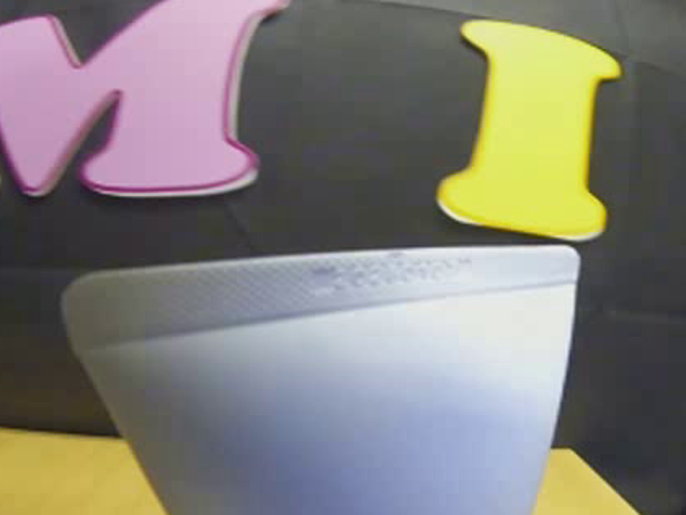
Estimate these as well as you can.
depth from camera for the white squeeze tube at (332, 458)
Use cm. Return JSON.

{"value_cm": 4.7}

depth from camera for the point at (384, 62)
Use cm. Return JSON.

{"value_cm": 45.1}

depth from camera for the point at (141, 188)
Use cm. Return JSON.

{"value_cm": 43.1}

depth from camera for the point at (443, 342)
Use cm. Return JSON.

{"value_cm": 5.0}

